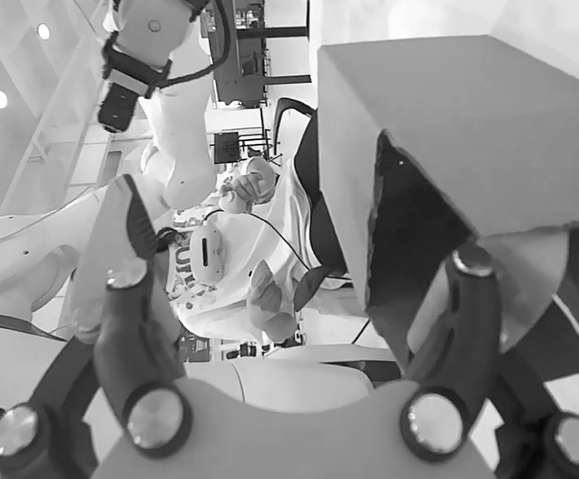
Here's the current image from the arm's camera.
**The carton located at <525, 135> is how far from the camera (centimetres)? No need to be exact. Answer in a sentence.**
The picture puts the carton located at <525, 135> at a depth of 9 cm.

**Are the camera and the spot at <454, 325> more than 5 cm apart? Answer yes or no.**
yes

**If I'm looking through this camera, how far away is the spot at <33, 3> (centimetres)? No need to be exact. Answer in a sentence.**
Relative to the camera, the spot at <33, 3> sits at a depth of 437 cm.

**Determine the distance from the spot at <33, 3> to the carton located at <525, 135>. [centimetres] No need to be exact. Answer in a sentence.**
The actual distance between the spot at <33, 3> and the carton located at <525, 135> is close to 630 cm.

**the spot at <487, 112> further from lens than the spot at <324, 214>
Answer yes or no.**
no

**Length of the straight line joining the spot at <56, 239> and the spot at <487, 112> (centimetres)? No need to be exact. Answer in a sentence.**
The distance from the spot at <56, 239> to the spot at <487, 112> is 58 cm.

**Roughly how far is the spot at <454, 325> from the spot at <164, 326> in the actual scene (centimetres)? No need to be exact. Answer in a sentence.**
The segment joining the spot at <454, 325> and the spot at <164, 326> has a length of 6 cm.

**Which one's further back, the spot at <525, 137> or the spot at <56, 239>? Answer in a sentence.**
Depth comparison of the spot at <525, 137> and the spot at <56, 239>: the farther is the spot at <56, 239>.

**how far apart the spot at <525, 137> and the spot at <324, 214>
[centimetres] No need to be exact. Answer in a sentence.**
Measured in 3D, the distance from the spot at <525, 137> to the spot at <324, 214> is 77 cm.

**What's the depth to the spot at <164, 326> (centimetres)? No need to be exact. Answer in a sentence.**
The distance between the lens and the spot at <164, 326> is 9 cm.

